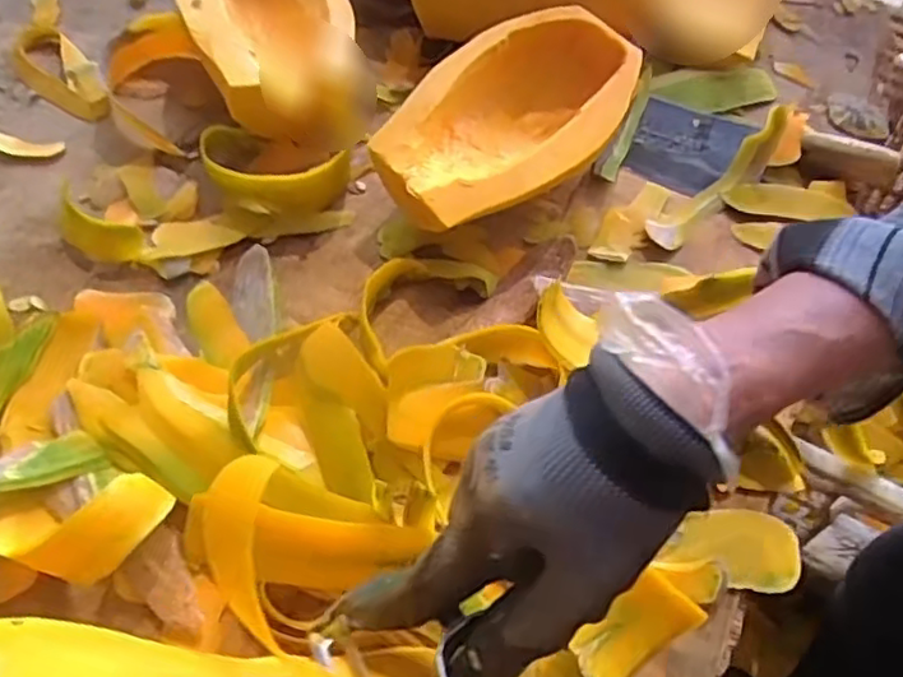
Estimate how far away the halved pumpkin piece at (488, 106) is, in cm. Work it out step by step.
Opposite edges: (387, 193), (637, 47)
Actual size ~ 21.5 cm
Apparent size = sqrt((637 - 387)**2 + (193 - 47)**2) = 290 px
Focal length ~ 760 px
Distance from the camera = focal length * actual size / apparent size = 760 * 21.5 / 290 = 56.3 cm
